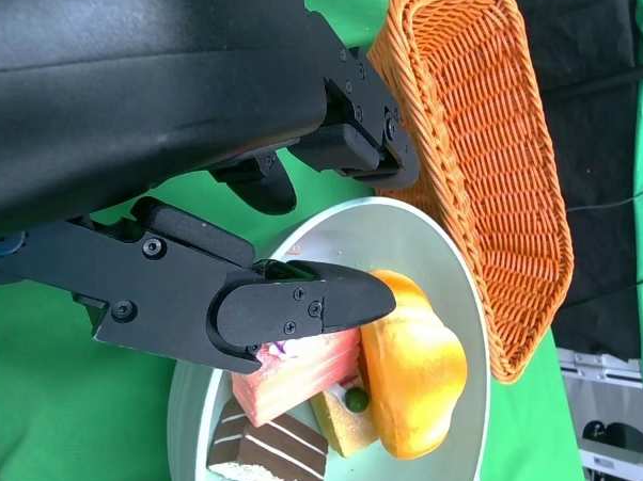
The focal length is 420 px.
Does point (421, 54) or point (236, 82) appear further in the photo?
point (421, 54)

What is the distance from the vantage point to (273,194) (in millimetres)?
159

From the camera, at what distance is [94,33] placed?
6.2cm

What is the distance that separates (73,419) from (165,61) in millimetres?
190

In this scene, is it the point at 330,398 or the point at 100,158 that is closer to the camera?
the point at 100,158

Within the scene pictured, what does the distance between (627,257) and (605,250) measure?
0.136 feet

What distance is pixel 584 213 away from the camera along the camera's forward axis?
83.0cm

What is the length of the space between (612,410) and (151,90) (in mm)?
2345

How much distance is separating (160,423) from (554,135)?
0.858 m

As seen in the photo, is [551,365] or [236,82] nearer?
[236,82]

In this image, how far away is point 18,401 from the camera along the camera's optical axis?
0.182 meters

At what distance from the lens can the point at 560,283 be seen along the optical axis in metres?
0.398

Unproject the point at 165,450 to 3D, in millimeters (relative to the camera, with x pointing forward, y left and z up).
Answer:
(221, 83, -111)

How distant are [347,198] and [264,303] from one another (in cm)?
22.2

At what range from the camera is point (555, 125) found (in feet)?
2.620

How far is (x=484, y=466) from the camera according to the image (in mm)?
434

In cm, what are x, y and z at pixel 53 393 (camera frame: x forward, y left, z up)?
(19.0, 12.1, -6.9)

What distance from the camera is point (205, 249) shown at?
107 mm

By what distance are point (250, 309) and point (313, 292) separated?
2.0 centimetres

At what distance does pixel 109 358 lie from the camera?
8.13 inches

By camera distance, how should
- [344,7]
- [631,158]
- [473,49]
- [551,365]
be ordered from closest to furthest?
[344,7] < [473,49] < [551,365] < [631,158]

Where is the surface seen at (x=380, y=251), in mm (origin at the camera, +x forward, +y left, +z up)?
(262, -37, -7)

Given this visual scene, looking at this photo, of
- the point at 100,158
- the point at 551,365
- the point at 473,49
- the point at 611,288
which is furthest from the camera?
the point at 611,288
